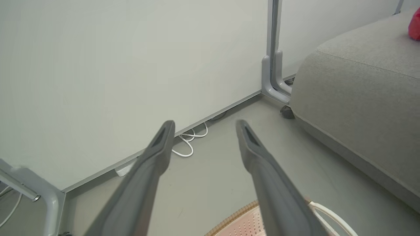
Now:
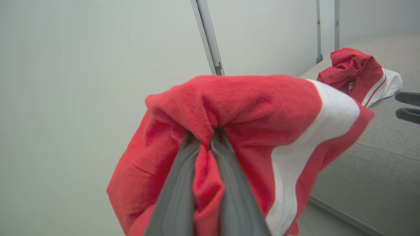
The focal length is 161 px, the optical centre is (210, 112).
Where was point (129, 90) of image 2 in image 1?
out of view
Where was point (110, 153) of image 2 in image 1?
[142, 62]
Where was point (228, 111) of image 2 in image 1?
moved
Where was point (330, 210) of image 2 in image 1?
[370, 169]
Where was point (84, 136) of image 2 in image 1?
[117, 34]
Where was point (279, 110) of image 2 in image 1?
moved
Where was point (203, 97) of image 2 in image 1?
out of view
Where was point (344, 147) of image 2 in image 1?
moved
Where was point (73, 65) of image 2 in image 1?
out of view
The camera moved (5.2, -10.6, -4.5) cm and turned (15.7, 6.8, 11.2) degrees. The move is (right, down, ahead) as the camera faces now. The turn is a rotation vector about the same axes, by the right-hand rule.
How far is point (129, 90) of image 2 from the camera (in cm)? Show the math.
In image 1: out of view, so can't triangulate
Estimated depth: about 51.7 cm
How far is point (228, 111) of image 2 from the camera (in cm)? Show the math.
In image 1: it moved, so can't triangulate
Estimated depth: about 7.9 cm
